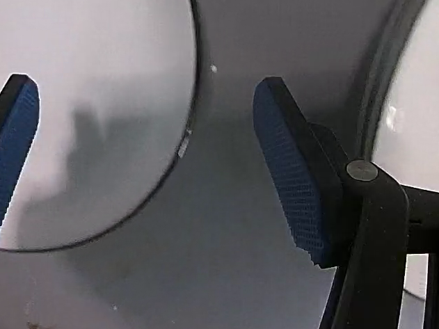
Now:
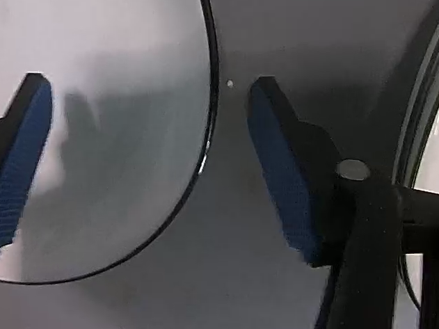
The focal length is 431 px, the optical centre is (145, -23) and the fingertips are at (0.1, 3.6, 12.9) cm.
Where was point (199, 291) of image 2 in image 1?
[188, 265]
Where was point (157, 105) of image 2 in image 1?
[142, 104]
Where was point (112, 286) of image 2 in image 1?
[105, 261]
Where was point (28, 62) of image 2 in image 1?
[24, 61]
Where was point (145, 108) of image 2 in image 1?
[129, 107]
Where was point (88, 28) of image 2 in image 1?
[82, 30]
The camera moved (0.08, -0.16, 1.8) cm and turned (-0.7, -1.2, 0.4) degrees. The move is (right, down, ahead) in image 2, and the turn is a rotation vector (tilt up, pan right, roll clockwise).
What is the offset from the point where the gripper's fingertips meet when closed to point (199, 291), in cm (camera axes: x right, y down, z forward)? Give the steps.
In image 1: (188, 265)
Lens distortion: too large to triangulate
Depth by eye ≈ 12.8 cm
Right of the camera ≈ 2.0 cm
Down from the camera ≈ 11.6 cm
Offset = (right, down, depth) - fingertips = (2.0, 11.6, 12.8) - (0.1, 3.6, 12.9) = (1.9, 8.0, -0.1) cm
Between the fingers? no
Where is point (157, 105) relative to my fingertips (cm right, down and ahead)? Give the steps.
In image 1: (142, 104)
Lens distortion: too large to triangulate
Depth by eye ≈ 11.6 cm
Right of the camera = (x - centre x) · depth / focal length = (157 - 145) · 11.6 / 431 = 0.3 cm
Down from the camera = (y - centre y) · depth / focal length = (105 - (-23)) · 11.6 / 431 = 3.4 cm
Offset = (right, down, depth) - fingertips = (0.3, 3.4, 11.6) - (0.1, 3.6, 12.9) = (0.2, -0.2, -1.3) cm
Between the fingers? yes
